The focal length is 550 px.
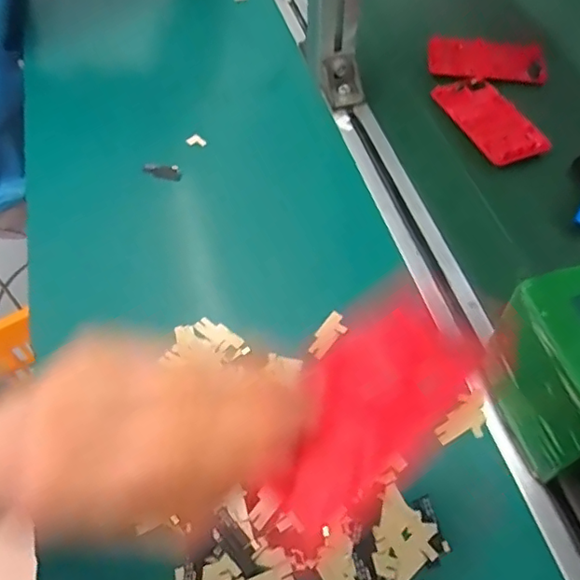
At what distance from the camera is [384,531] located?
0.338m

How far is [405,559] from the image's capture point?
12.99 inches

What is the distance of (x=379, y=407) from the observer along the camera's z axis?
0.384m

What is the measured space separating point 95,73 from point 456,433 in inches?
21.25

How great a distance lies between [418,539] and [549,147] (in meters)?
0.372

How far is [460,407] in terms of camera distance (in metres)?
0.382

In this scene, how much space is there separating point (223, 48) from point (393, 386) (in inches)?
17.34

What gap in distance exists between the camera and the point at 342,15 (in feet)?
1.697

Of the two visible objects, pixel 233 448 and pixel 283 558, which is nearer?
pixel 233 448

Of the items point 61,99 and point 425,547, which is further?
point 61,99

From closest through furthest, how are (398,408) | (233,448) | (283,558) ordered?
(233,448), (283,558), (398,408)

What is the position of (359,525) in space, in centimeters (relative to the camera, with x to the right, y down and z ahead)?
(4.3, 14.6, 34.0)

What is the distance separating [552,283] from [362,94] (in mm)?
323

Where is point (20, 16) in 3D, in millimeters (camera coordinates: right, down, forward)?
(-317, -322, 648)

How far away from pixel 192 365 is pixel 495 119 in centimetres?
45.2

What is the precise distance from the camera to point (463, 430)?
37.2 centimetres

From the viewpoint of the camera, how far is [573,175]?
19.84 inches

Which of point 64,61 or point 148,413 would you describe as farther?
point 64,61

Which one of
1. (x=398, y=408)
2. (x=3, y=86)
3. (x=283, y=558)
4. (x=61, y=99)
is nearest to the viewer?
(x=283, y=558)

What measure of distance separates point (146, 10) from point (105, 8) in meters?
0.050

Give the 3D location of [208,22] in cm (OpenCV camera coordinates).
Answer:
(-9.6, -31.3, 64.5)

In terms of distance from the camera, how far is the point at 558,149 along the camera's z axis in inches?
20.06

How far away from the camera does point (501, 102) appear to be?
0.536m
